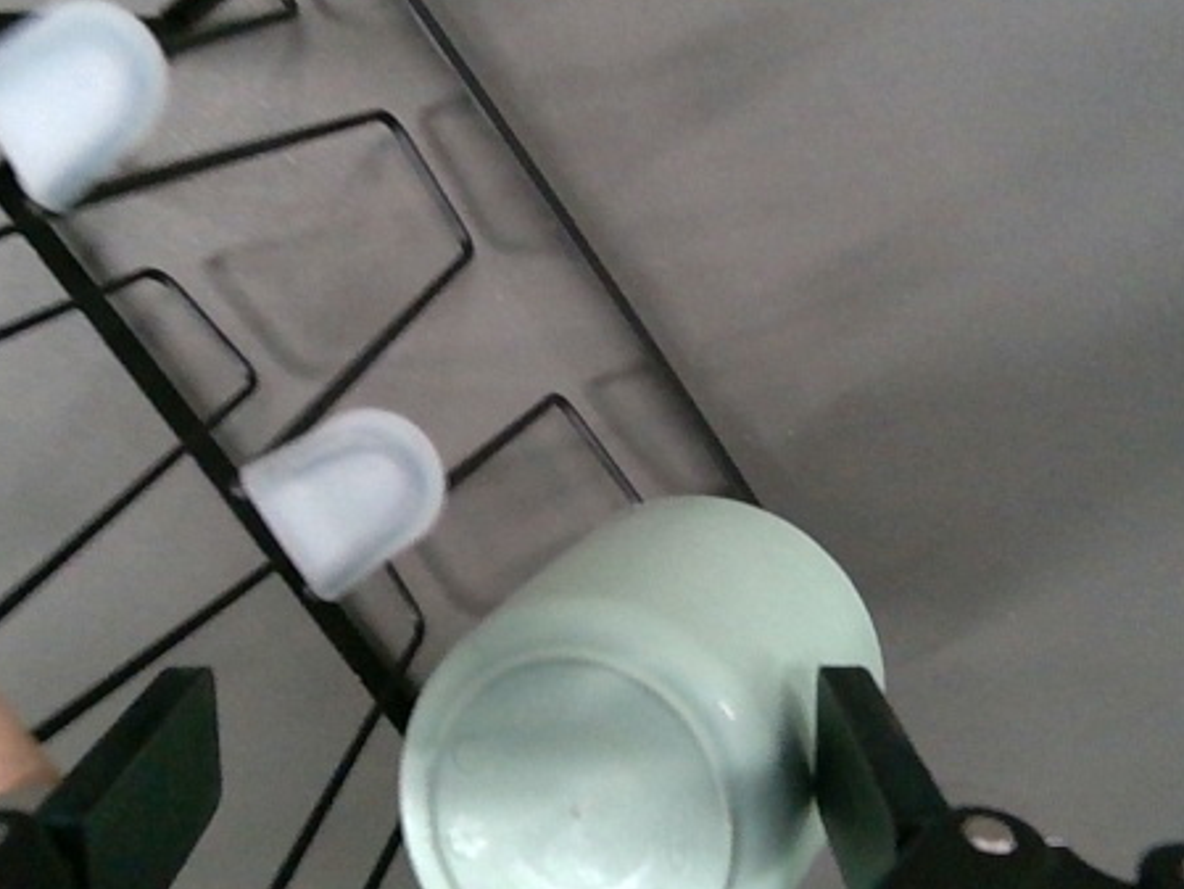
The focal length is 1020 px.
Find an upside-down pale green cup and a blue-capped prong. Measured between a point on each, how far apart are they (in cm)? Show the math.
Upside-down pale green cup: at (639, 763), depth ≈ 14.4 cm
Blue-capped prong: at (349, 494), depth ≈ 13.6 cm
Offset in the image plane ≈ 5.6 cm
Depth offset = 14.4 - 13.6 = 0.8 cm
Total distance = sqrt(offset in the image plane^2 + depth offset^2) = sqrt(5.6^2 + 0.8^2) = 5.7 cm
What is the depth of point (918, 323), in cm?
27.1
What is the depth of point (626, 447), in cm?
29.1
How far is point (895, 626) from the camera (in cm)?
29.5
